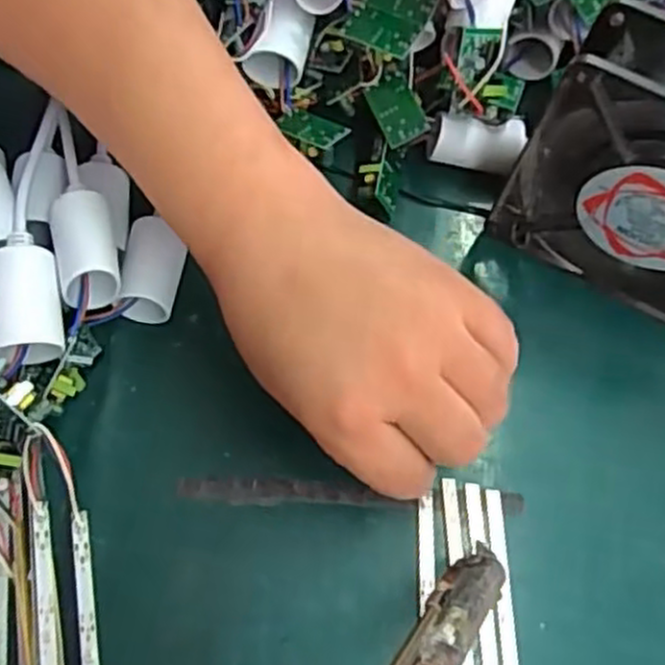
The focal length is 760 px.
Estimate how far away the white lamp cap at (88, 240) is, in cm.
32.0
